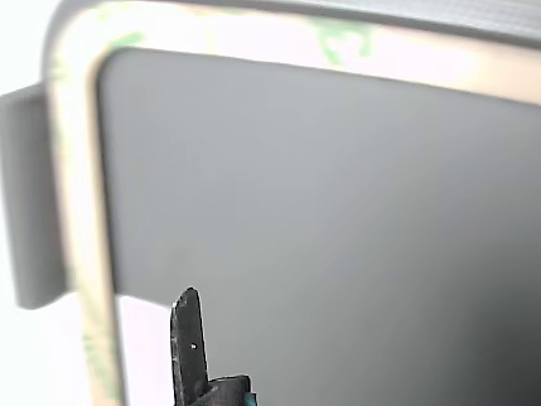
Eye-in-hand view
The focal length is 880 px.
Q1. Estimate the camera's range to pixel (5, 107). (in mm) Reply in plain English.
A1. The distance between the lens and pixel (5, 107) is 197 mm.

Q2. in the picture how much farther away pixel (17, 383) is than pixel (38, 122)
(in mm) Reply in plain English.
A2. Behind pixel (38, 122), at a greater camera distance, sits pixel (17, 383), by 113 mm.

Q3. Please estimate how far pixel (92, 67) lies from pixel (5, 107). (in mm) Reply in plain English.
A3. The straight-line distance between pixel (92, 67) and pixel (5, 107) is 24 mm.

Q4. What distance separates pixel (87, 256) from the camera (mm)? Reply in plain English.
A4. Pixel (87, 256) appears at a camera distance of 219 mm.

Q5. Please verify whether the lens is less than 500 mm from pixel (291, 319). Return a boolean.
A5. True

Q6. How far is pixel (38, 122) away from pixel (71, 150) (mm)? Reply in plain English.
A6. The Euclidean distance from pixel (38, 122) to pixel (71, 150) measures 11 mm.

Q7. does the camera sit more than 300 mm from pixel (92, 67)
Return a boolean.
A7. False

